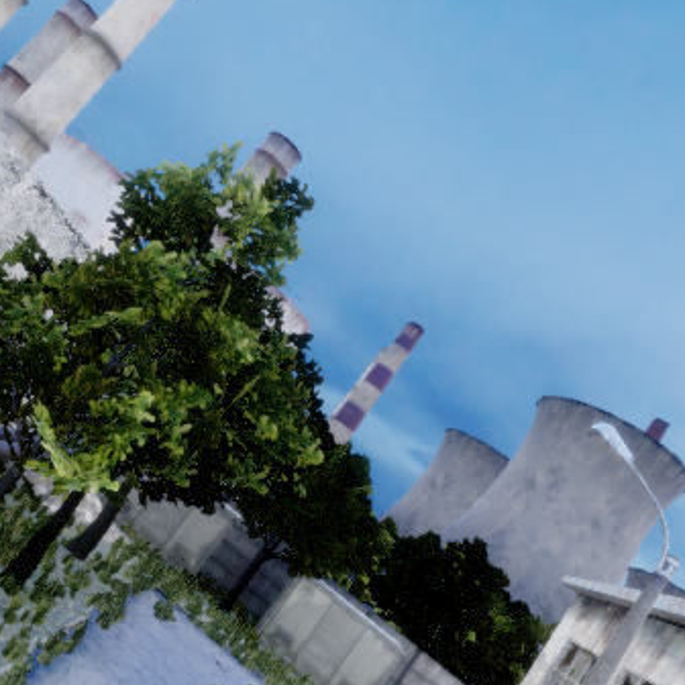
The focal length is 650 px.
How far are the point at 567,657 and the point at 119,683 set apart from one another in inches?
805

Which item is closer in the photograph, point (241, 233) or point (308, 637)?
point (241, 233)

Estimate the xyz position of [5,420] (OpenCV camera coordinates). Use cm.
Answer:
(-575, 134, 1041)

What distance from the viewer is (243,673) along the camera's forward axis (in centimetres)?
2162

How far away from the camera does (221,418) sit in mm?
14452

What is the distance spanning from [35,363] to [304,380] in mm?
12705

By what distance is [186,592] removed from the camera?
80.1 feet

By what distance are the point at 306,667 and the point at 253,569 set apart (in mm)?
4646

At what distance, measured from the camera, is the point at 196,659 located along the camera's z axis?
19.3 meters

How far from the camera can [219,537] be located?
92.4 ft

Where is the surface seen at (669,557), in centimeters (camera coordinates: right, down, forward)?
(589, 398, 1281)

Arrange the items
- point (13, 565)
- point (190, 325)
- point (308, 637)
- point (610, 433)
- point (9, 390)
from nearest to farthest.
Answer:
point (9, 390) → point (190, 325) → point (610, 433) → point (13, 565) → point (308, 637)

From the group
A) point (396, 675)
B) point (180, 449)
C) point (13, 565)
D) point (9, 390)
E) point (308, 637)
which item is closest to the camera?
point (9, 390)

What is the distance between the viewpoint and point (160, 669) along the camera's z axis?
1645cm

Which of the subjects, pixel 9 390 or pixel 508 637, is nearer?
pixel 9 390

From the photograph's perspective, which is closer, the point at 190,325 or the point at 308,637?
the point at 190,325

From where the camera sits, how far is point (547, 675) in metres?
26.7

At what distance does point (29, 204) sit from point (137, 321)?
8.34 m

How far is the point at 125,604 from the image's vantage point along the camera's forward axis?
19.0 meters

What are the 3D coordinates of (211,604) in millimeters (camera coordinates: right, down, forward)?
(-5640, 10983, 26688)

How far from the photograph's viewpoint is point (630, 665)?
2279cm

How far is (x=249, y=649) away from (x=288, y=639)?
3.95 metres

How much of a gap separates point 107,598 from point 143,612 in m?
2.08
